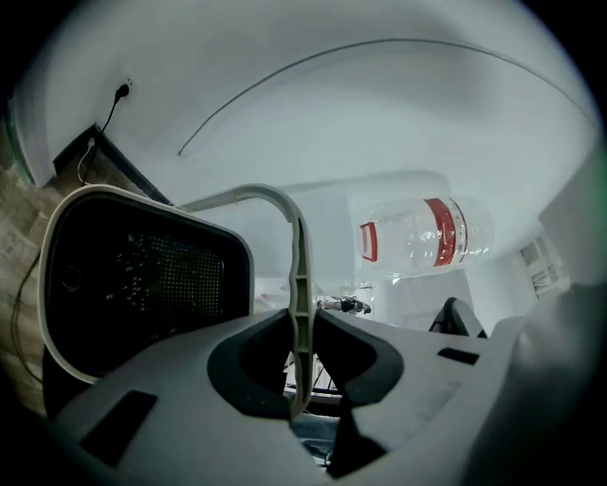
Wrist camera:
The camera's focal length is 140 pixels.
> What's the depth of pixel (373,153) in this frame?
32.1 centimeters.
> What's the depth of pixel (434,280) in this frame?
203.7 centimeters.
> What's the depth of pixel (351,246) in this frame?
30.9 centimeters.
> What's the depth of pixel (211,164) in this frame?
35.7 centimeters.
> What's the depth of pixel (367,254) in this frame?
36.8 centimeters.
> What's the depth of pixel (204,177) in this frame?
39.7 centimeters.
